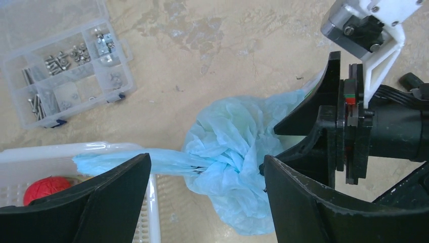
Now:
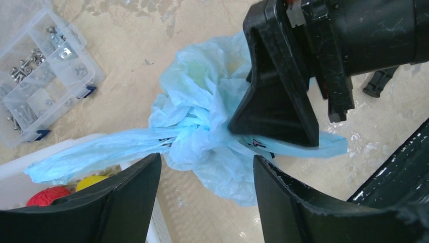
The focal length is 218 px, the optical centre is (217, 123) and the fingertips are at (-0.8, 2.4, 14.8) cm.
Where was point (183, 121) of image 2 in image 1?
[217, 157]
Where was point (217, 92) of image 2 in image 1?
[254, 145]
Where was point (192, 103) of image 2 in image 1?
[233, 147]
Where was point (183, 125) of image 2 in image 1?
[214, 160]
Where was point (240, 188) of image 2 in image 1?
[244, 220]
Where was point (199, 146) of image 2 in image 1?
[229, 184]
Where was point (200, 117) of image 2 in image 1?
[233, 159]
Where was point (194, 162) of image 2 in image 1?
[218, 194]
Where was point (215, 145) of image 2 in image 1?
[242, 187]
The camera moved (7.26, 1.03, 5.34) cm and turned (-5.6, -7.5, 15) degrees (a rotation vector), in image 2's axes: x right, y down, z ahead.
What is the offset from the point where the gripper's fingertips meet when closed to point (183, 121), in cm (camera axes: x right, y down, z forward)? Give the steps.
In image 1: (217, 157)
Lens distortion: small
Corrected for the turn = (217, 157) rotated by (5.6, 7.5, -15) degrees = (251, 131)
Shift in x = 251 − 183 = 68 px
Pixels from centre = 251 − 217 = 34 px
Depth = (focal length × move right − pixels from centre × move ahead) ÷ shift = (218 × 7.26 − 34 × 5.34) ÷ 68 = (1582.68 − 181.56) ÷ 68 = 1401.12 ÷ 68 = 20.6 cm
Right of the camera = (x − centre x) × depth ÷ focal length = (183 − 217) × 20.6 ÷ 218 = -3.2 cm
Down from the camera = (y − centre y) × depth ÷ focal length = (121 − 123) × 20.6 ÷ 218 = -0.2 cm
From the fingertips = (right, down, depth) − fingertips = (-3.2, -0.2, 20.6) − (-0.8, 2.4, 14.8) = (-2.4, -2.6, 5.8) cm
Between the fingers? no
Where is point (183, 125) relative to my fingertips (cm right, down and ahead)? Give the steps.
In image 1: (214, 160)
Lens distortion: small
Corrected for the turn = (214, 160) rotated by (5.6, 7.5, -15) degrees = (249, 135)
Shift in x = 249 − 183 = 66 px
Pixels from centre = 249 − 217 = 32 px
Depth = (focal length × move right − pixels from centre × move ahead) ÷ shift = (218 × 7.26 − 32 × 5.34) ÷ 66 = (1582.68 − 170.88) ÷ 66 = 1411.8 ÷ 66 = 21.4 cm
Right of the camera = (x − centre x) × depth ÷ focal length = (183 − 217) × 21.4 ÷ 218 = -3.3 cm
Down from the camera = (y − centre y) × depth ÷ focal length = (125 − 123) × 21.4 ÷ 218 = 0.2 cm
From the fingertips = (right, down, depth) − fingertips = (-3.3, 0.2, 21.4) − (-0.8, 2.4, 14.8) = (-2.5, -2.2, 6.6) cm
Between the fingers? no
